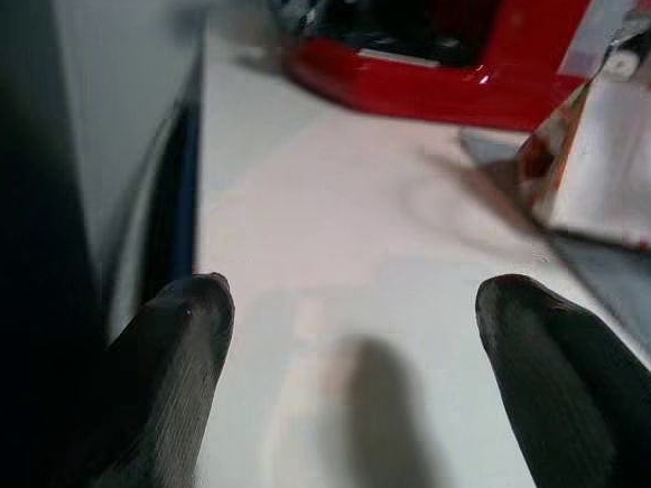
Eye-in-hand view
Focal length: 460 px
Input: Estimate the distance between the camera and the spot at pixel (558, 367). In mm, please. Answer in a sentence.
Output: The spot at pixel (558, 367) has a depth from the camera of 71 millimetres.
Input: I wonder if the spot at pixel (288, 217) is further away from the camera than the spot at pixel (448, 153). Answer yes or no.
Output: No.
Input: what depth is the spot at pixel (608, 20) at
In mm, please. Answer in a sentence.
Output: The spot at pixel (608, 20) has a depth from the camera of 362 millimetres.
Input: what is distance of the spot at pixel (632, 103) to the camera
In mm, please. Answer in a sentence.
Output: The distance from the camera to the spot at pixel (632, 103) is 218 millimetres.
